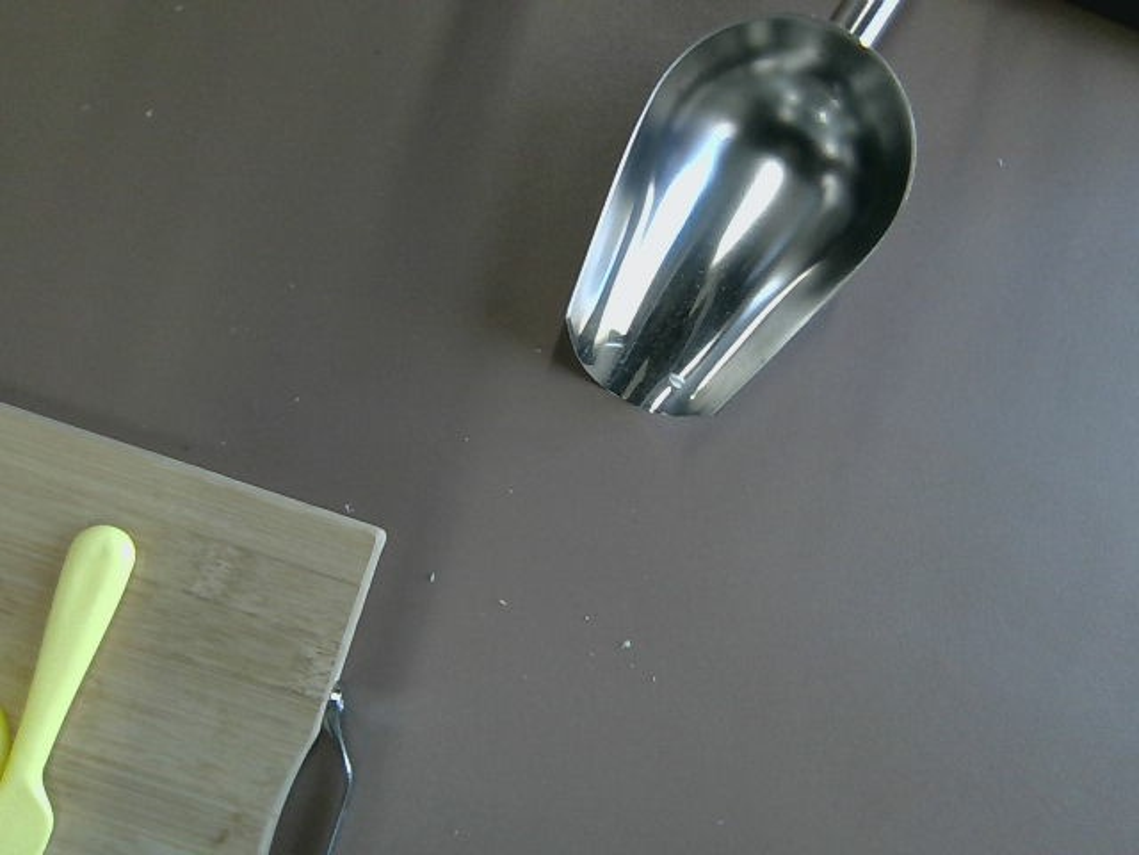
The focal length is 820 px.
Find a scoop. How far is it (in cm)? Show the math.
Location: (766, 170)
Endpoints: (633, 135), (867, 252)
Span in the image = sqrt((867 - 633)**2 + (252 - 135)**2) = 262 px
True span ~ 9.4 cm
Distance = focal length * true span / span in the image = 820 * 9.4 / 262 = 29.4 cm
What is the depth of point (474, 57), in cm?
32.4
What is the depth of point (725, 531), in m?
0.329
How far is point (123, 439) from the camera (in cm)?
31.6
